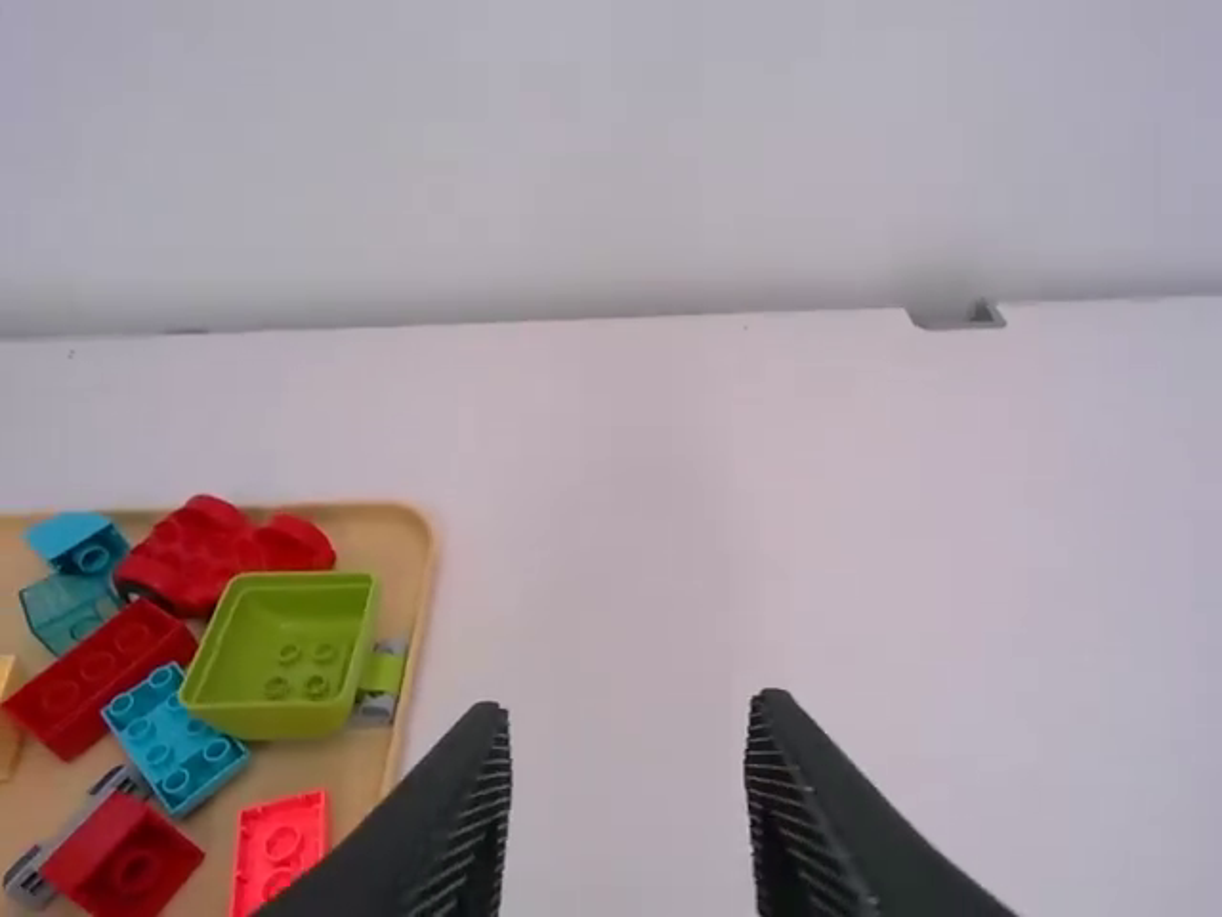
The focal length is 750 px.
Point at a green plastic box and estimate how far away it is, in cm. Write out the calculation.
Position in the image: (281, 658)
Endpoints: (195, 656), (367, 656)
Size in the image = 367 - 195 = 172 px
Actual size ≈ 6.6 cm
Depth = focal length × actual size / size in the image = 750 × 6.6 / 172 = 28.8 cm
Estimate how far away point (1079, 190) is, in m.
0.514
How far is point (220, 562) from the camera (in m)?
0.353
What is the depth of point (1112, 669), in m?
0.332
